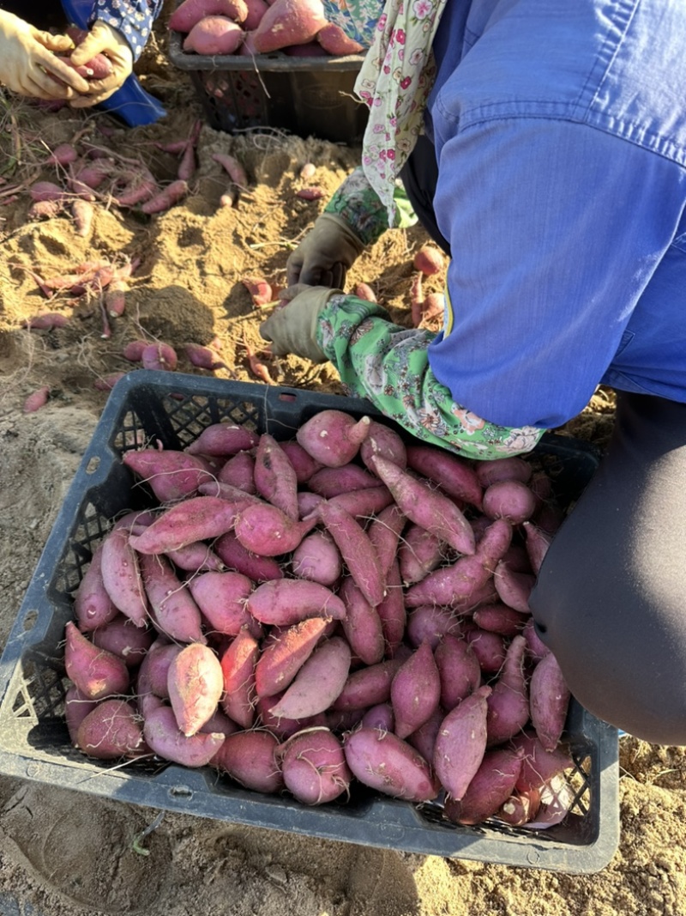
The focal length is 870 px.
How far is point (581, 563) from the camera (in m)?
0.789
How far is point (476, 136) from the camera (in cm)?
63.1
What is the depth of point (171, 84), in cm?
147.7
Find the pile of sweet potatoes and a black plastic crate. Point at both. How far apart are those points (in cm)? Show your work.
Pile of sweet potatoes: pixel (328, 622), depth ≈ 82.8 cm
Black plastic crate: pixel (276, 93), depth ≈ 128.9 cm
Difference in the image plane ≈ 70.5 cm
Depth difference = 128.9 - 82.8 = 46.1 cm
Total distance = √(difference in the image plane² + depth difference²) = √(70.5² + 46.1²) = 84.2 cm
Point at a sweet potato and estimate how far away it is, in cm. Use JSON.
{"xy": [462, 743], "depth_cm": 77.0}
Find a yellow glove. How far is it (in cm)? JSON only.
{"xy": [112, 53], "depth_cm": 123.5}
